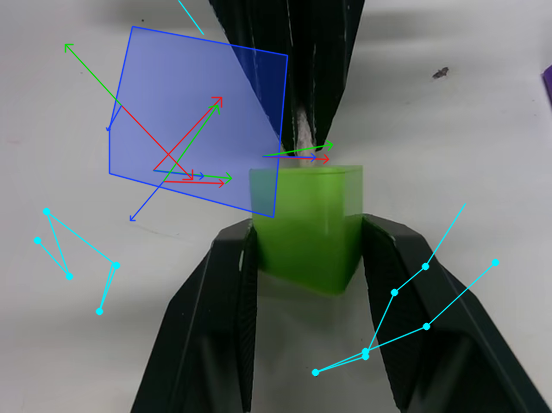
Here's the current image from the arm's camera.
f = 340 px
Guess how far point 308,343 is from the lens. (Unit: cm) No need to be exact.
Roughly 9 centimeters.
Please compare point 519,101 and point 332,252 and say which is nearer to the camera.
Point 332,252.
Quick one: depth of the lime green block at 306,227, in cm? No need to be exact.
About 8 centimeters from the camera.
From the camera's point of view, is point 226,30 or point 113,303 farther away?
Point 113,303 is the farther one.
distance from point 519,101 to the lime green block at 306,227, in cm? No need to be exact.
Around 10 centimeters.
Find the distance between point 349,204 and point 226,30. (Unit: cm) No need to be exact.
Approximately 5 centimeters.
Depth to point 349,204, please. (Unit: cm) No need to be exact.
That's 8 centimeters.
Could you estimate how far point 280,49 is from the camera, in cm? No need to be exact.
Somewhere near 7 centimeters.
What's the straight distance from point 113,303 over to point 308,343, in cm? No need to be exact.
About 6 centimeters, straight-line.
